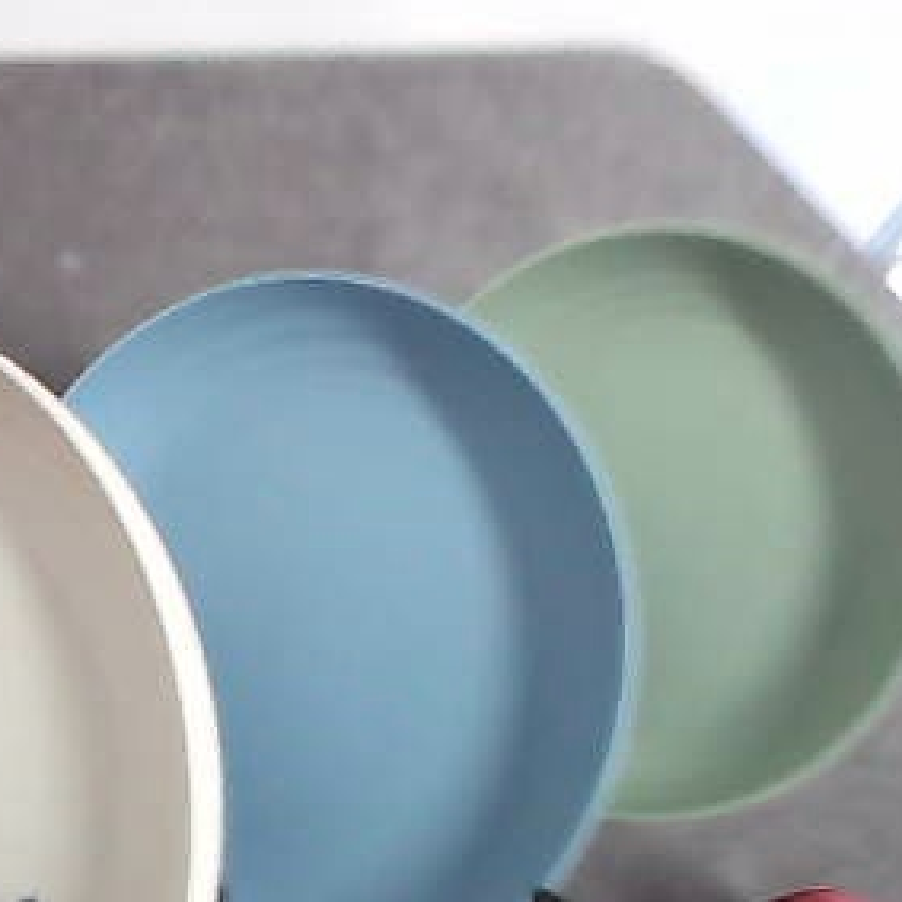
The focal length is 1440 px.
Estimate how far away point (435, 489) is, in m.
0.389
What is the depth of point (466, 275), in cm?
72.1
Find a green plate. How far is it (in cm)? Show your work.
Position in the image: (744, 409)
Edges: (660, 228), (813, 768)
Size in pixels = √((813 - 660)² + (768 - 228)²) = 561 px
Actual size ≈ 18.0 cm
Distance from the camera = focal length · actual size / size in pixels = 1440 · 18.0 / 561 = 46.2 cm
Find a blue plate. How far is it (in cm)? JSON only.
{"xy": [380, 514], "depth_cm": 39.8}
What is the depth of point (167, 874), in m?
0.253
